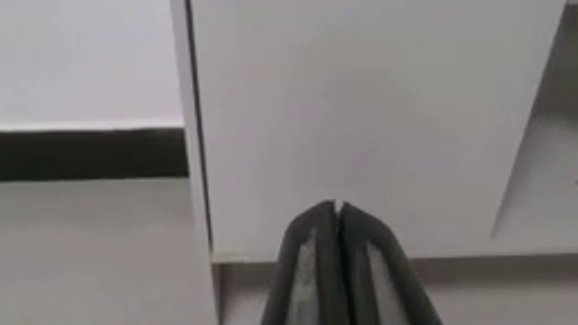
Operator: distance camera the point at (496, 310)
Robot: 0.672 metres.
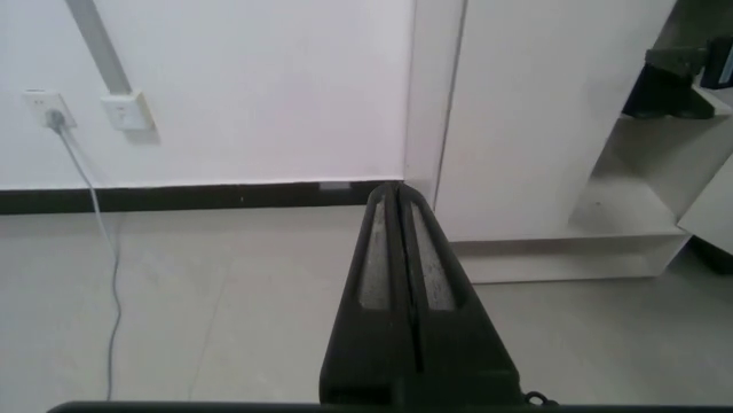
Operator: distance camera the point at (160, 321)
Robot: 0.612 metres.
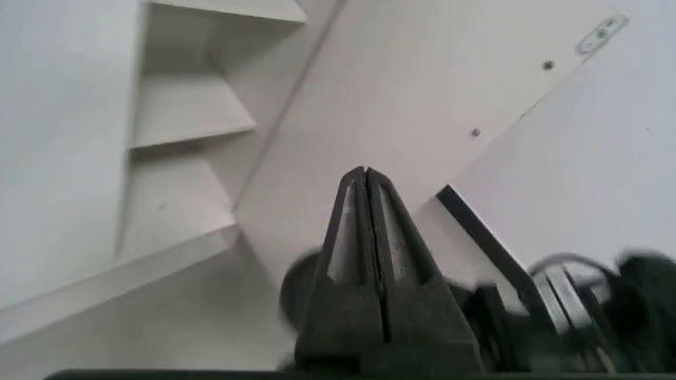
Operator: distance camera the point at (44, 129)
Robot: 0.206 metres.
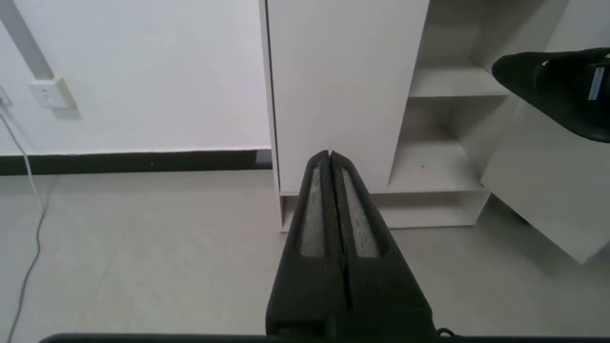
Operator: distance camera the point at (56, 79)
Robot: 0.661 metres.
